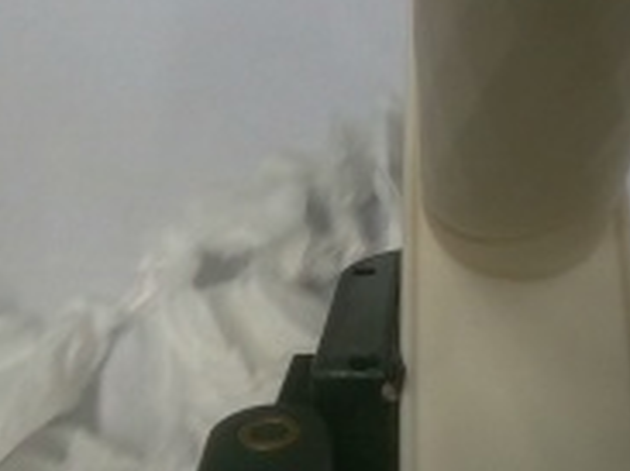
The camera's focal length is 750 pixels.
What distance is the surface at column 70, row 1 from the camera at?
Approximately 0.210 m.
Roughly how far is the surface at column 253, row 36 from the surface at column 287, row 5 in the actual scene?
Approximately 0.015 m.
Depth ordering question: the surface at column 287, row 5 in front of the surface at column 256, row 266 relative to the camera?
No.
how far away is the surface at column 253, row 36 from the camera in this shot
Approximately 0.210 m.
